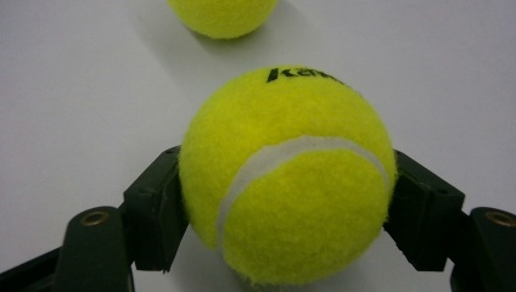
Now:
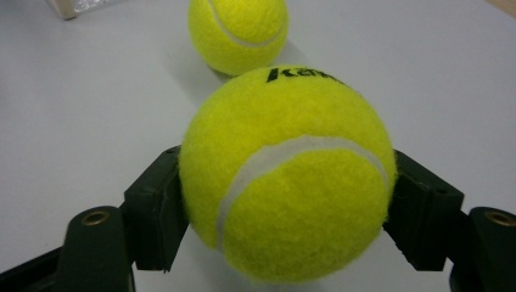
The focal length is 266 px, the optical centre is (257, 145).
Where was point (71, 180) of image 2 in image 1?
[13, 168]
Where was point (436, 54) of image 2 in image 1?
[463, 13]
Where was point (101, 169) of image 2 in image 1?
[52, 154]
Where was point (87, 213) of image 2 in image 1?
on the gripper
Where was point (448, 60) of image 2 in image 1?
[478, 20]
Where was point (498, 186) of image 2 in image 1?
out of view
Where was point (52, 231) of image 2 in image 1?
out of view
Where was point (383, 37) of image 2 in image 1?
out of view
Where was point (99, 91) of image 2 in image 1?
[54, 61]
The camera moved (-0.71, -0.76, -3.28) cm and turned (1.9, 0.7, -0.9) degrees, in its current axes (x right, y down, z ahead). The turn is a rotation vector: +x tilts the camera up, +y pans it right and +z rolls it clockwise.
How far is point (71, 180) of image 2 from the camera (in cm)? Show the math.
Same point in image 1: (13, 168)
Lens distortion: small
Without the rotation = (13, 168) rotated by (-1.9, -0.7, 0.9) degrees = (6, 173)
Disparity in x = 6 - 71 = -65 px
Pixels from centre = 6 - 257 = -251 px
Depth = (focal length * move right - pixels from centre * move ahead) / disparity = (266 * (-0.71) - (-251) * (-3.28)) / (-65) = (-188.86 - 823.28) / (-65) = -1012.14 / (-65) = 15.6 cm
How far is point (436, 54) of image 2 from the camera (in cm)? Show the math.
Same point in image 1: (463, 13)
Lens distortion: small
Without the rotation = (463, 13) rotated by (-1.9, -0.7, 0.9) degrees = (457, 28)
Disparity in y = 28 - 54 = -26 px
Pixels from centre = 28 - 145 = -117 px
Depth = (focal length * move down - pixels from centre * move ahead) / disparity = (266 * (-0.76) - (-117) * (-3.28)) / (-26) = (-202.16 - 383.76) / (-26) = -585.92 / (-26) = 22.5 cm
